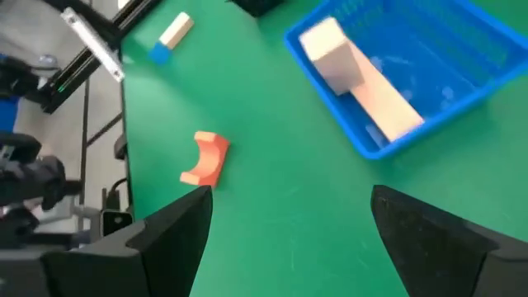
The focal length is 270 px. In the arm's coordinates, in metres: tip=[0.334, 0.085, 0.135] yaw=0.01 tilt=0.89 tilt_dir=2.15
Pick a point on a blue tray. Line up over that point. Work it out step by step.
Blue tray: at (462, 61)
Spot straight below the gripper: (371, 220)
Error right in the image: about 0.085 m
Error up in the image: about 0.112 m
Image right, in the arm's axes = (cos(yaw), sin(yaw)) = (cos(0.01), sin(0.01)) = (1.000, 0.010)
Image up, in the arm's axes = (-sin(yaw), cos(yaw)) = (-0.010, 1.000)
Move = error right * image right + error up * image up = 0.085 * (1.000, 0.010) + 0.112 * (-0.010, 1.000) = (0.084, 0.113) m
New position = tip + move = (0.334, 0.085) + (0.084, 0.113) = (0.418, 0.198) m
Distance to move = sqrt(0.084^2 + 0.113^2) = 0.141 m
Lined up already (within 0.02 m)? 0.141 >= 0.02, so no
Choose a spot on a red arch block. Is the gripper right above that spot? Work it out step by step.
Red arch block: at (205, 158)
Spot straight below the gripper: (371, 220)
Error right in the image: about -0.171 m
Error up in the image: about 0.077 m
Image right, in the arm's axes = (cos(yaw), sin(yaw)) = (cos(0.01), sin(0.01)) = (1.000, 0.010)
Image up, in the arm's axes = (-sin(yaw), cos(yaw)) = (-0.010, 1.000)
Move = error right * image right + error up * image up = -0.171 * (1.000, 0.010) + 0.077 * (-0.010, 1.000) = (-0.172, 0.075) m
New position = tip + move = (0.334, 0.085) + (-0.172, 0.075) = (0.162, 0.160) m
Distance to move = sqrt((-0.172)^2 + 0.075^2) = 0.188 m
Lined up (within 0.02 m)? 0.188 >= 0.02, so no
